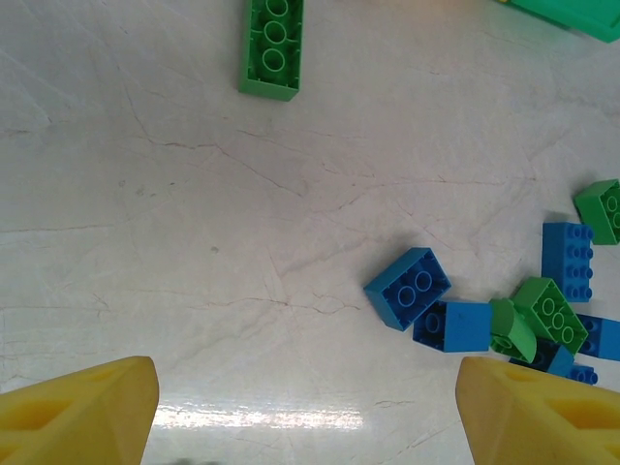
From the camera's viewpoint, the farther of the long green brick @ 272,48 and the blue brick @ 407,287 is the blue brick.
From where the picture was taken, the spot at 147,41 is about 207 millimeters away.
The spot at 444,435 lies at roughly 276 millimeters from the camera.
